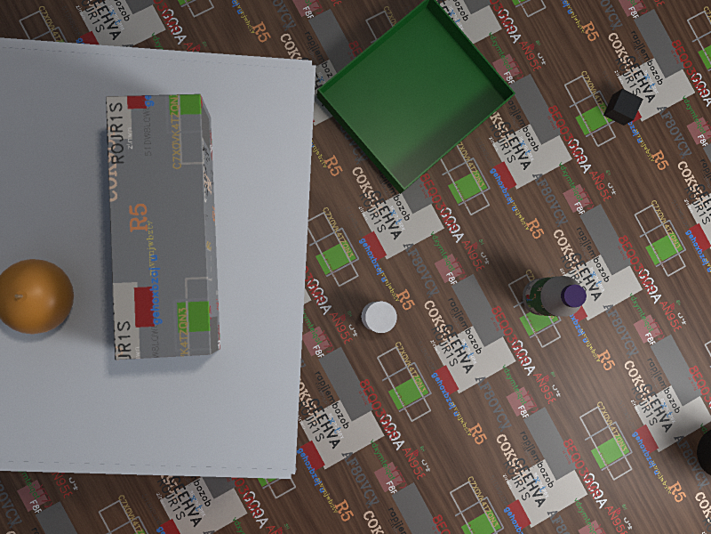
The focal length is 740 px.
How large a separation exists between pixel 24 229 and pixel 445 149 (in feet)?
2.146

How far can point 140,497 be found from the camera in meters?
1.050

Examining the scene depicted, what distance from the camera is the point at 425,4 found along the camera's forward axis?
1.092 m

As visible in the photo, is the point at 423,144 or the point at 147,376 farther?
the point at 423,144

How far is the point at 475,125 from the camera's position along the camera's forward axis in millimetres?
1113

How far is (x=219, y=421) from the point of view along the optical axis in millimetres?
625

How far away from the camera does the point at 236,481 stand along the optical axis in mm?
1062

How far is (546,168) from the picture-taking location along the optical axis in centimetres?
112.2

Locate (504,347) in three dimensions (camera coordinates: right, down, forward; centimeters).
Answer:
(22.2, 12.0, 110.3)

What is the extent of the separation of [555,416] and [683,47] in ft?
1.974

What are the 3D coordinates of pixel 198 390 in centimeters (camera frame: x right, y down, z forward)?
(-13.2, 10.4, 62.5)

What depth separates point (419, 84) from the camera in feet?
3.638

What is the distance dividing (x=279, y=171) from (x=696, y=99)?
801mm

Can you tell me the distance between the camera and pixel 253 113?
0.640m

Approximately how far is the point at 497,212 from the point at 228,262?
58.3cm

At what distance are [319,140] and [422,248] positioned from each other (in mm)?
221

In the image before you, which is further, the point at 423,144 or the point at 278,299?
the point at 423,144

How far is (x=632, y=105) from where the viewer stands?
3.611 feet

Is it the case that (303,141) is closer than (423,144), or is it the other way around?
(303,141)

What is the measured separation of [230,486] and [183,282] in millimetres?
589

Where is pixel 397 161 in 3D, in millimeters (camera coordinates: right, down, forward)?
(63, -156, 1100)
